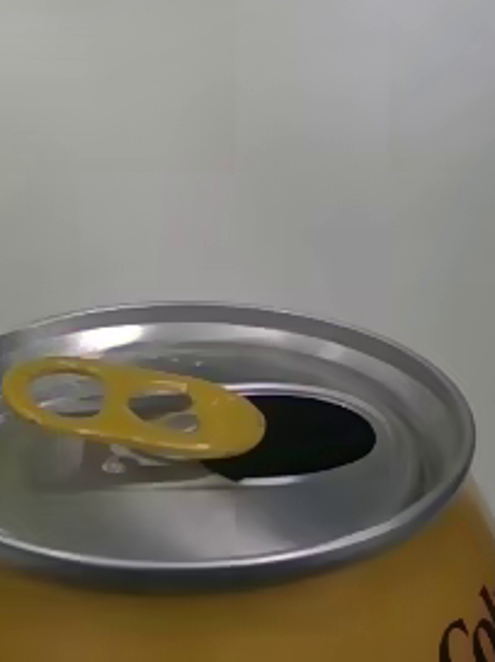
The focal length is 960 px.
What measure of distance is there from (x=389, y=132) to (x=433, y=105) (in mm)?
32

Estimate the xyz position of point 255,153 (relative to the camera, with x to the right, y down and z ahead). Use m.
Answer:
(0.003, -0.070, 0.379)

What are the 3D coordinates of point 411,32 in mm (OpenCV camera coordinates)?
(77, -141, 455)

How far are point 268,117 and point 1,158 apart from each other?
4.40 inches

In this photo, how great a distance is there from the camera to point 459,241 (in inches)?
14.44

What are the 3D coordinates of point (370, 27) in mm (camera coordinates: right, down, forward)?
(57, -142, 451)

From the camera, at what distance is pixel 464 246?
0.365m

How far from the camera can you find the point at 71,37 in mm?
409

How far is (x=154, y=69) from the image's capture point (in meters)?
0.403

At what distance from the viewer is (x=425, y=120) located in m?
0.412

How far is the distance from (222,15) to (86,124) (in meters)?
0.104

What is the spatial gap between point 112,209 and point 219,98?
8.3 cm

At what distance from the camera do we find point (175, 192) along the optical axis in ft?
1.173

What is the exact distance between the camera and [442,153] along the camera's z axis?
1.309 ft

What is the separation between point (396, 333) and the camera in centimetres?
33.1

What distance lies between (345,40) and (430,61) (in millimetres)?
40

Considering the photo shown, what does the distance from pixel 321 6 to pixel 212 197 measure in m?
0.150

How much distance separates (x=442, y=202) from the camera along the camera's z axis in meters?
0.380
